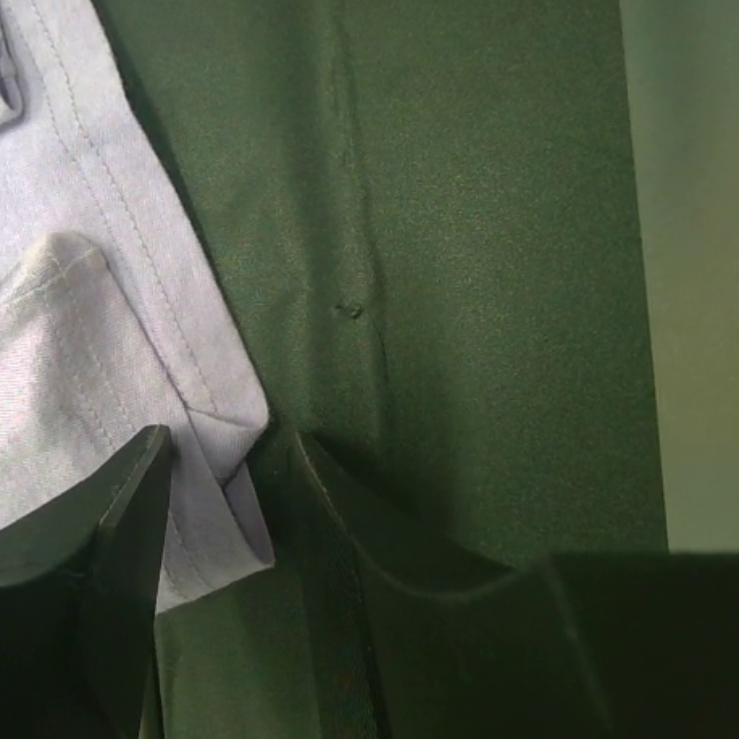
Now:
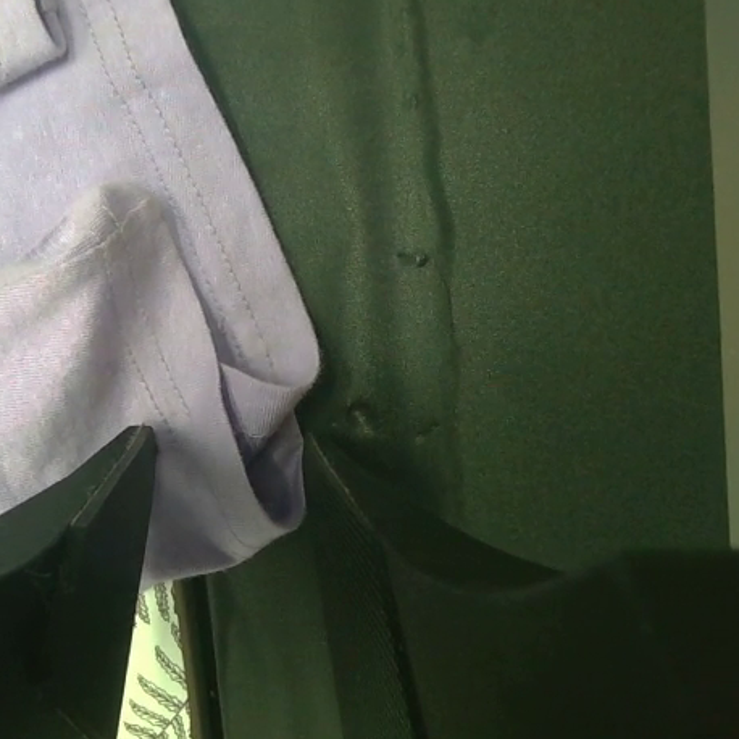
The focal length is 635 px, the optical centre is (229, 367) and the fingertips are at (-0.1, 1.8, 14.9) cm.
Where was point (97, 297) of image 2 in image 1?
[39, 338]
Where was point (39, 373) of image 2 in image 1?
out of view
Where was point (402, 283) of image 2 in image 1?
[339, 334]
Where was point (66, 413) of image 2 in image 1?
[16, 449]
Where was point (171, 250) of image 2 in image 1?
[118, 298]
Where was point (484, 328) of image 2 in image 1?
[418, 379]
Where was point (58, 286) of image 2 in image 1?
[1, 326]
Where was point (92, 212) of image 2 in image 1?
[37, 257]
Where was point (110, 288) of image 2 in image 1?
[53, 330]
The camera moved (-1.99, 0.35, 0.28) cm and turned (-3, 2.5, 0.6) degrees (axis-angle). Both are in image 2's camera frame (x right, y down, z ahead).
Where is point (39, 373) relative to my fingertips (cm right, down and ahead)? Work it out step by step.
Same point in image 1: out of view, so can't triangulate
Depth by eye ≈ 15.1 cm
Right of the camera = (x - centre x) * depth / focal length = (39 - 229) * 15.1 / 635 = -4.5 cm
Down from the camera = (y - centre y) * depth / focal length = (373 - 367) * 15.1 / 635 = 0.1 cm
From the fingertips = (right, down, depth) - fingertips = (-4.5, 0.1, 15.1) - (-0.1, 1.8, 14.9) = (-4.4, -1.7, 0.2) cm
If I closed now, would that point be between the fingertips? maybe
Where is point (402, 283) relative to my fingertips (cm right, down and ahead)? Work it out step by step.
Same point in image 1: (339, 334)
Lens distortion: small
With the camera's turn undone = (339, 334) rotated by (3, -2.5, -0.6) degrees = (311, 300)
Parallax in x = 311 - 402 = -91 px
Pixels from centre = 311 - 229 = 82 px
Depth = (focal length * move right - pixels from centre * move ahead) / parallax = (635 * (-1.99) - 82 * 0.28) / (-91) = (-1263.65 - 22.96) / (-91) = -1286.61 / (-91) = 14.1 cm
Right of the camera = (x - centre x) * depth / focal length = (402 - 229) * 14.1 / 635 = 3.8 cm
Down from the camera = (y - centre y) * depth / focal length = (283 - 367) * 14.1 / 635 = -1.9 cm
From the fingertips = (right, down, depth) - fingertips = (3.8, -1.9, 14.1) - (-0.1, 1.8, 14.9) = (3.9, -3.7, -0.8) cm
If I closed now, would that point be between the fingertips? no
